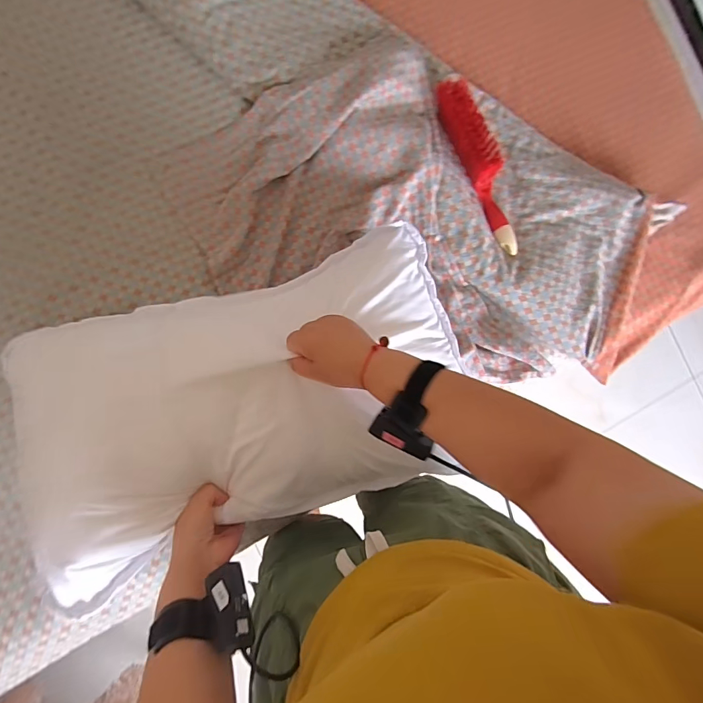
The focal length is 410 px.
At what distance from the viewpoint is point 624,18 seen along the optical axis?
0.80 meters

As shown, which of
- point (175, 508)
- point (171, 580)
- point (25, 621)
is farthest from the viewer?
point (25, 621)

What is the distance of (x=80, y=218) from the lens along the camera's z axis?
667 mm

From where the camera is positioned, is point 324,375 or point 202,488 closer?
point 324,375

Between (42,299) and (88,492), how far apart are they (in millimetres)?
379

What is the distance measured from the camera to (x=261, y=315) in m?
0.56

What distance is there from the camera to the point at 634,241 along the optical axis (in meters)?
0.73

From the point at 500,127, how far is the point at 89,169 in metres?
0.72

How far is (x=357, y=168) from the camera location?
711mm

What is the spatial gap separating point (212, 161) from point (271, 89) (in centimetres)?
15.7

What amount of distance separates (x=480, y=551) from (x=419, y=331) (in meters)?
0.29

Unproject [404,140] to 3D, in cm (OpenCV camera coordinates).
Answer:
(8.9, -35.4, 68.1)

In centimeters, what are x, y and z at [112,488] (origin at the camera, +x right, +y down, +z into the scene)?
(-26.1, 15.0, 44.3)

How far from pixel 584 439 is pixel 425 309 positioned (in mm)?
332

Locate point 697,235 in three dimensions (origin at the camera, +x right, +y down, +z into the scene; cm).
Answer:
(68.4, -23.0, 80.3)

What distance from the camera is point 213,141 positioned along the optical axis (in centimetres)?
71.5

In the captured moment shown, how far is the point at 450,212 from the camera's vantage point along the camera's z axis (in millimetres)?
712

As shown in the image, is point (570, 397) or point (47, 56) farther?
point (570, 397)

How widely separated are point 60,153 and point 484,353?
2.578 ft

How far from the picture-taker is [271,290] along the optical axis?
60.5 cm

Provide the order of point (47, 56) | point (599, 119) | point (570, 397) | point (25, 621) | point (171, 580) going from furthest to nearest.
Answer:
1. point (570, 397)
2. point (599, 119)
3. point (47, 56)
4. point (25, 621)
5. point (171, 580)

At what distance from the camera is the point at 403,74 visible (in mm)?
678

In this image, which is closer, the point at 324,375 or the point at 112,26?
the point at 324,375
